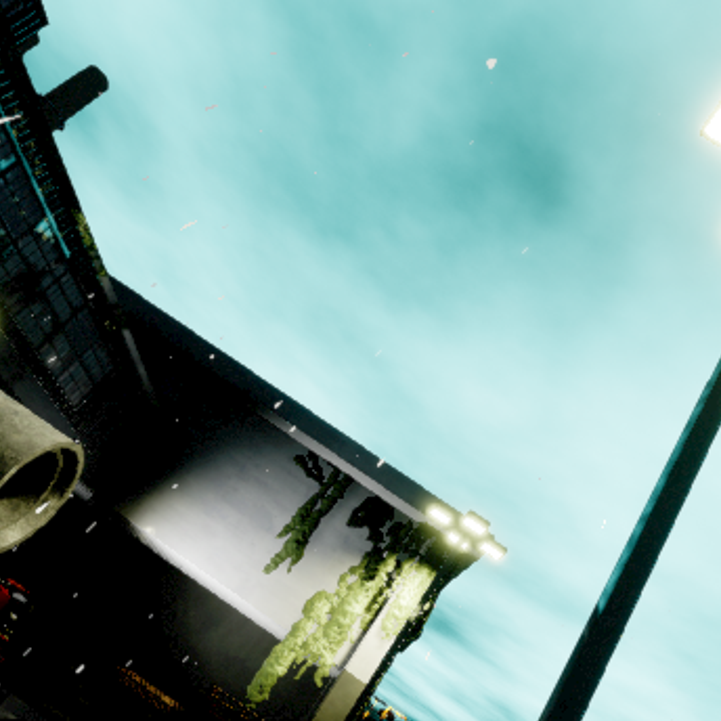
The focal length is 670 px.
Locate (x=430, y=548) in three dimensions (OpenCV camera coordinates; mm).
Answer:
(2192, 5894, 20028)

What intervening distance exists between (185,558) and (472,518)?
28.3 ft

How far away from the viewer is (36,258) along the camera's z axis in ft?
41.4

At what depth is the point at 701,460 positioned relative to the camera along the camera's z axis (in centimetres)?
459

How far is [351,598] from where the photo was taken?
19476mm

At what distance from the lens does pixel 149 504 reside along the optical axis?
806 inches

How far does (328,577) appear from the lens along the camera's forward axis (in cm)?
1987

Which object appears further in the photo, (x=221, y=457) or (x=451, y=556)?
(x=221, y=457)

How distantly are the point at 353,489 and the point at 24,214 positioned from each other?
1261cm

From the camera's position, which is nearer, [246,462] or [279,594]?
[279,594]

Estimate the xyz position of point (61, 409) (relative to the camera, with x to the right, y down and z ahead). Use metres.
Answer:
(-6.53, 1.23, 15.49)

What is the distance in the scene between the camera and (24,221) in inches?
469

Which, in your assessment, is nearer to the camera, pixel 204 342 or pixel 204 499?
pixel 204 499

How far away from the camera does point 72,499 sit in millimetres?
18377

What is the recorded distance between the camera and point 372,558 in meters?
20.2

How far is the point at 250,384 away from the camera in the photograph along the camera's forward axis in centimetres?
2166

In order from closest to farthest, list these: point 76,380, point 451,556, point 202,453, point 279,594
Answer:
point 76,380 < point 451,556 < point 279,594 < point 202,453

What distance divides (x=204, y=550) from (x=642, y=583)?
1764cm

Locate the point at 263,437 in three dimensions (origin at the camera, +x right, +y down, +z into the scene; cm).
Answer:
(-308, 263, 2190)

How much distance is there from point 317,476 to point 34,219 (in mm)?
11815

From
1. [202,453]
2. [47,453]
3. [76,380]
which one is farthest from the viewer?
[202,453]

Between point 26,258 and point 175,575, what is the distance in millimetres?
14296

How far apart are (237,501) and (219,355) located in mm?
4719
